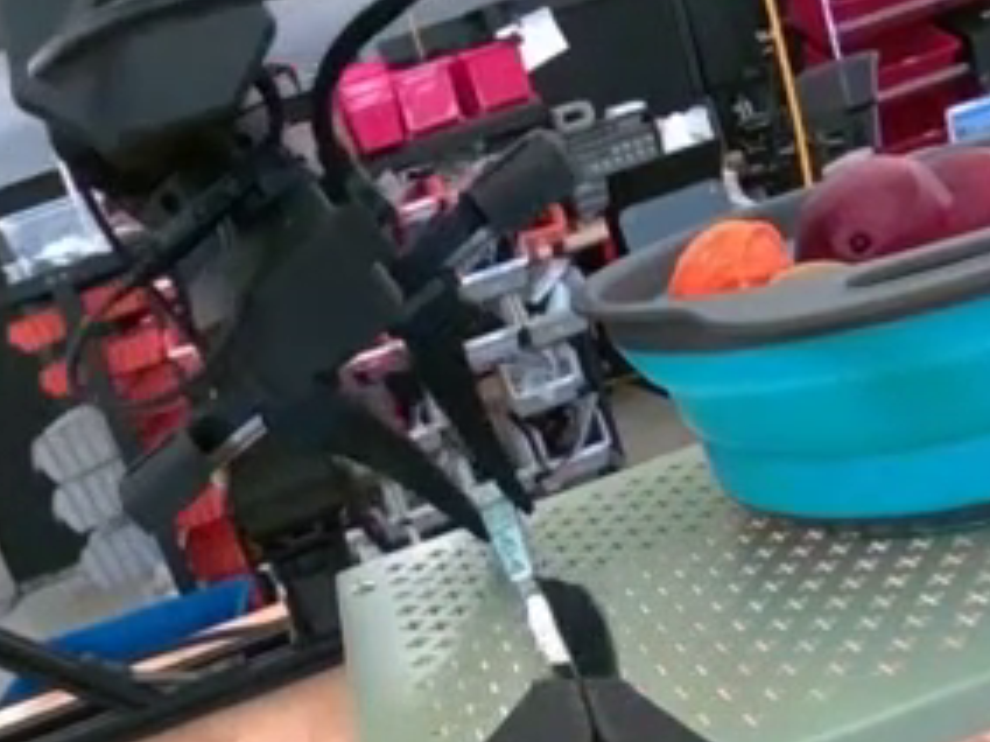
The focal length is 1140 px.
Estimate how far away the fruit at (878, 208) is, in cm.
31.0
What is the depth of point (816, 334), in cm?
25.2
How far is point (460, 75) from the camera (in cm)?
226.9
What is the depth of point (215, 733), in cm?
73.5
